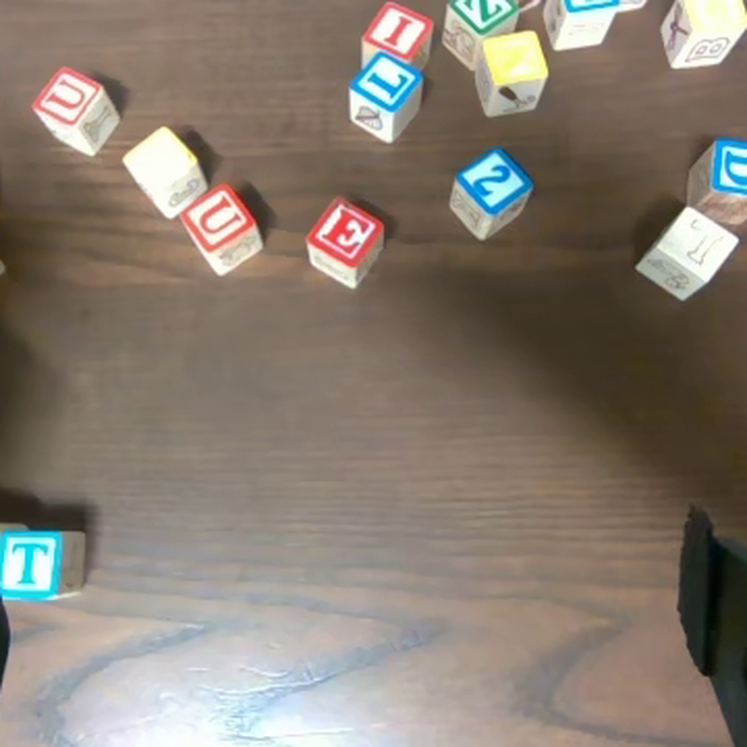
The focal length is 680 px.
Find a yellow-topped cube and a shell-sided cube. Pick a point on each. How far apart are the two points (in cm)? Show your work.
Yellow-topped cube: pixel (509, 71), depth ~ 36.3 cm
Shell-sided cube: pixel (162, 167), depth ~ 35.7 cm
Gap across the image ~ 19.3 cm
Depth gap = 36.3 - 35.7 = 0.6 cm
Distance = sqrt(gap across the image**2 + depth gap**2) = sqrt(19.3**2 + 0.6**2) = 19.3 cm
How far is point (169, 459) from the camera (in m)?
0.350
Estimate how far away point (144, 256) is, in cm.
37.9
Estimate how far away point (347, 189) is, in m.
0.383
